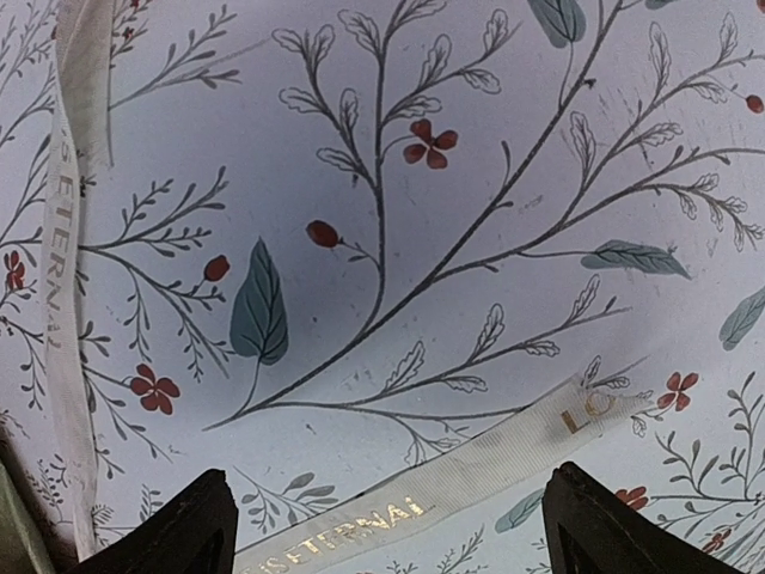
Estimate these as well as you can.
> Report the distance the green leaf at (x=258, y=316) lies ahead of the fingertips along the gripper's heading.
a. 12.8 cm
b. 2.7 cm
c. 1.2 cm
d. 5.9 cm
b.
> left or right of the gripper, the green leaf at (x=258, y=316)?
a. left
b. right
a.
